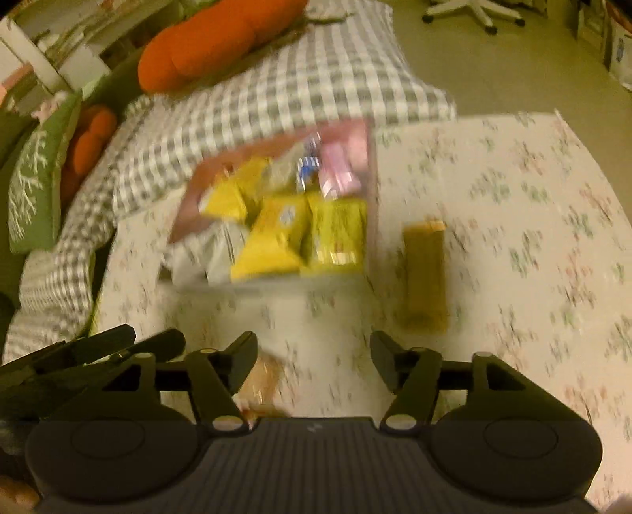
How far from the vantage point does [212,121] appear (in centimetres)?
38.4

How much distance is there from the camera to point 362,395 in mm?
230

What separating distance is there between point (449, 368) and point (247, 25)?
496 millimetres

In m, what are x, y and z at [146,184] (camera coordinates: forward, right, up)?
(0.435, -0.288, 0.144)

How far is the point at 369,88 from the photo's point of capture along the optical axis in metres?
0.321

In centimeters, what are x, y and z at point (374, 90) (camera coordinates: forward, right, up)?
(32.0, 7.8, 22.6)

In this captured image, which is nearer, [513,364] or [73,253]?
[513,364]

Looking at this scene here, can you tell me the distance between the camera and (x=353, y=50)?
1.131ft

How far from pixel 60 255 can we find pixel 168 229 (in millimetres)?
271

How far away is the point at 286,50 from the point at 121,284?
487mm

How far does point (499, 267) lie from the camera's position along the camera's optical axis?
23.2 centimetres

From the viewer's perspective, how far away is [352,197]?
0.288 meters

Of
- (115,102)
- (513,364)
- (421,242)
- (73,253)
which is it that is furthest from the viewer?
(115,102)

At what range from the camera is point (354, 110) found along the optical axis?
0.334 metres

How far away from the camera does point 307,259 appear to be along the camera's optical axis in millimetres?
268

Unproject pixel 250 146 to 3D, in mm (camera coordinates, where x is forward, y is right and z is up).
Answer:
(355, -82, 159)

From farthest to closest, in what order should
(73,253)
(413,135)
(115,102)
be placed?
(115,102), (73,253), (413,135)

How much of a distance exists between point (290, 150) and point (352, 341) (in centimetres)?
21.2

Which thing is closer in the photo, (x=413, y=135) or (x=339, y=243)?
(x=339, y=243)

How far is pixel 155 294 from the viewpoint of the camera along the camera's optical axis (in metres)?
0.371

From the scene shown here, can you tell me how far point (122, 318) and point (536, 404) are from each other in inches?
18.85

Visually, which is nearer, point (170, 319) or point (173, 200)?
point (170, 319)

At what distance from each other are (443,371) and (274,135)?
0.371m
